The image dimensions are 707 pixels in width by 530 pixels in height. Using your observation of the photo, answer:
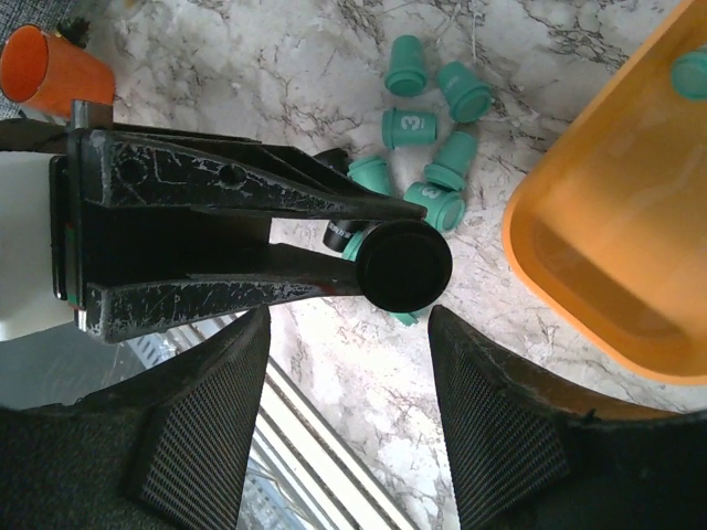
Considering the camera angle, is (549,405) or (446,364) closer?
(549,405)

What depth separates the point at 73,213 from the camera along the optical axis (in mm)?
138

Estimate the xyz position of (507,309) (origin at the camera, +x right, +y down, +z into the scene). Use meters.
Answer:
(0.122, 0.034, 0.348)

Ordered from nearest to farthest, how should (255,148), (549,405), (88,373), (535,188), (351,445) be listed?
(549,405) < (255,148) < (535,188) < (351,445) < (88,373)

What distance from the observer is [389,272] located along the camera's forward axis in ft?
0.522

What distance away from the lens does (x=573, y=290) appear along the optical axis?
0.325 meters

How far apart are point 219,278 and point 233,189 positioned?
0.034 metres

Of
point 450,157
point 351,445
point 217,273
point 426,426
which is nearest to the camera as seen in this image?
point 217,273

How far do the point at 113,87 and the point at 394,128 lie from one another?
0.389m

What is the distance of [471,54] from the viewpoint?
36.5cm

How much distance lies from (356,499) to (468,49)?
0.410m

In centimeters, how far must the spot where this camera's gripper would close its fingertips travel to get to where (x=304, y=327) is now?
27.6

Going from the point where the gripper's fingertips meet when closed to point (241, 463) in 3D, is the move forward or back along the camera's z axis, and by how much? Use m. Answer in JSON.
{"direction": "back", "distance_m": 0.038}

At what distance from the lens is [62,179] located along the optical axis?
0.143 metres

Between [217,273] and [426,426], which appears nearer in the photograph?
[217,273]

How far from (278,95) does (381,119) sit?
13.7 cm

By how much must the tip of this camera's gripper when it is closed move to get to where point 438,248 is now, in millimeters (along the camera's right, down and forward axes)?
(35, -25, 8)

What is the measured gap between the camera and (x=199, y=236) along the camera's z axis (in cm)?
18.2

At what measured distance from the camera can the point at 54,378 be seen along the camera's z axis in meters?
0.547

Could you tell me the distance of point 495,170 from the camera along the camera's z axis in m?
0.355

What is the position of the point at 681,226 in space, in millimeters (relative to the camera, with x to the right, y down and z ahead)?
(229, -29, 302)

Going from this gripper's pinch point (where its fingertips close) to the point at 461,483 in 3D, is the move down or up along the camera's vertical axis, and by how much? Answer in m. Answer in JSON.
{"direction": "down", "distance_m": 0.035}

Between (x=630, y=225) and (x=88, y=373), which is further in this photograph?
(x=88, y=373)

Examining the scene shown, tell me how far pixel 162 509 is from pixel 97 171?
10.1cm

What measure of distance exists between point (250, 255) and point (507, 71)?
281mm

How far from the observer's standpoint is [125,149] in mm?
129

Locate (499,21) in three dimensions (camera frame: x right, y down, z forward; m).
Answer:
(0.120, -0.205, 0.357)
